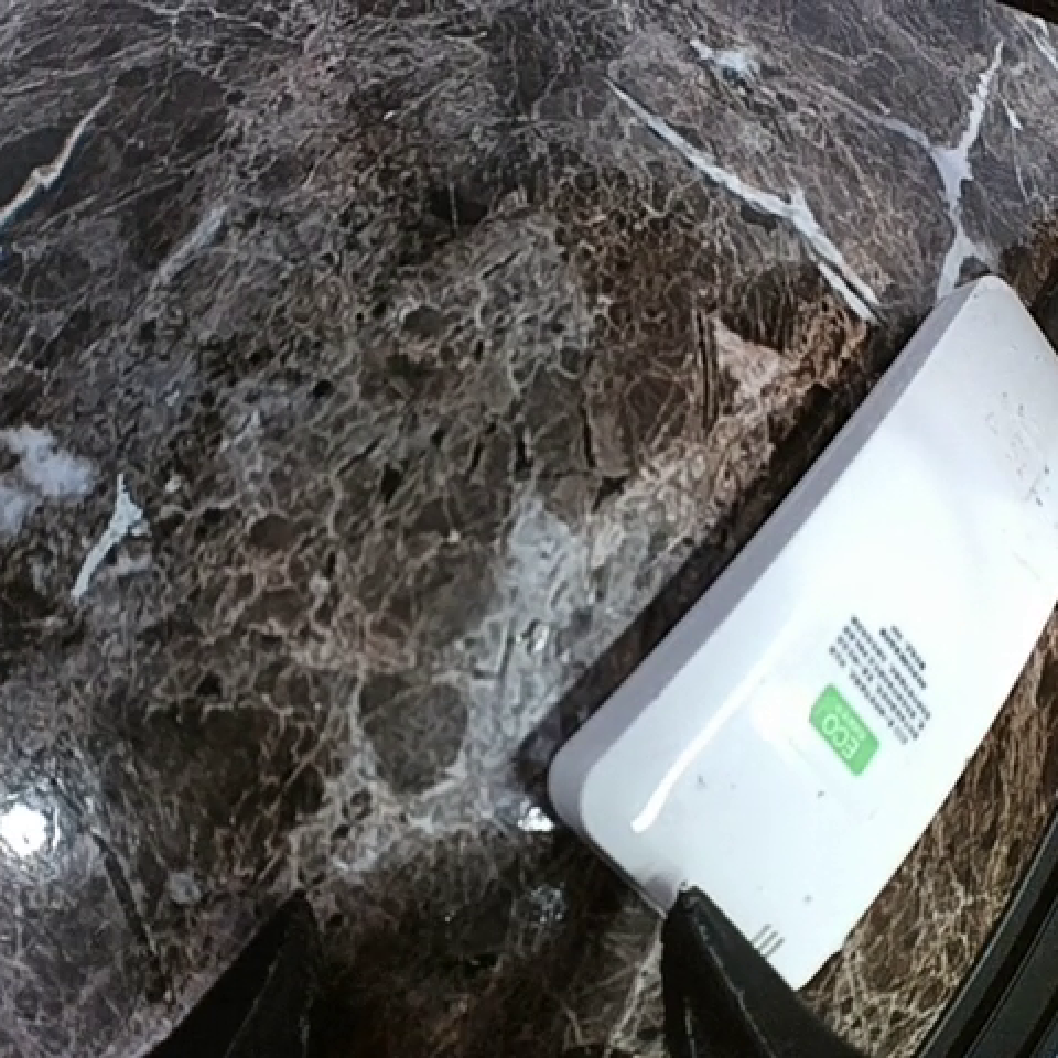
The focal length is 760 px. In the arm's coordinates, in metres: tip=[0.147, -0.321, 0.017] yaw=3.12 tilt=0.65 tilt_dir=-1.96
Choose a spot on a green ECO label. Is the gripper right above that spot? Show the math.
Green ECO label: pixel (838, 726)
Spot straight below the gripper: (480, 912)
Gap right in the image ≈ 0.049 m
Gap up in the image ≈ 0.026 m
Image right, in the arm's axes = (cos(yaw), sin(yaw)) = (cos(3.12), sin(3.12)) = (-1.000, 0.022)
Image up, in the arm's axes = (-sin(yaw), cos(yaw)) = (-0.022, -1.000)
Move = gap right × image right + gap up × image up = 0.049 × (-1.000, 0.022) + 0.026 × (-0.022, -1.000) = (-0.050, -0.025) m
New position = tip + move = (0.147, -0.321) + (-0.050, -0.025) = (0.097, -0.346) m
Length of the move = √((-0.050)² + (-0.025)²) = 0.056 m
Lined up (within 0.02 m)? 0.056 ≥ 0.02, so no
